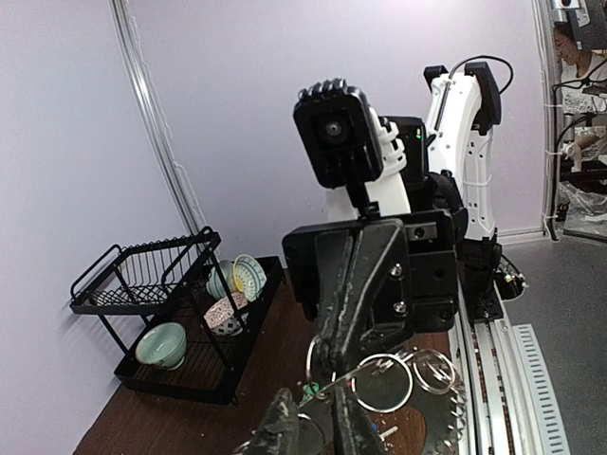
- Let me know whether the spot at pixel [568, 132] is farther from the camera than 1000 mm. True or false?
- False.
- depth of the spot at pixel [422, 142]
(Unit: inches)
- 9.1 in.
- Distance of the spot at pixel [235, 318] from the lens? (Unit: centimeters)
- 60.7 cm.
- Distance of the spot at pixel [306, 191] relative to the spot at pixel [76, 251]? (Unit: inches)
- 23.0 in.
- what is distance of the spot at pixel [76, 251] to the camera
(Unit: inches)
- 22.1 in.
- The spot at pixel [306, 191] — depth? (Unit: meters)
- 0.830 m.
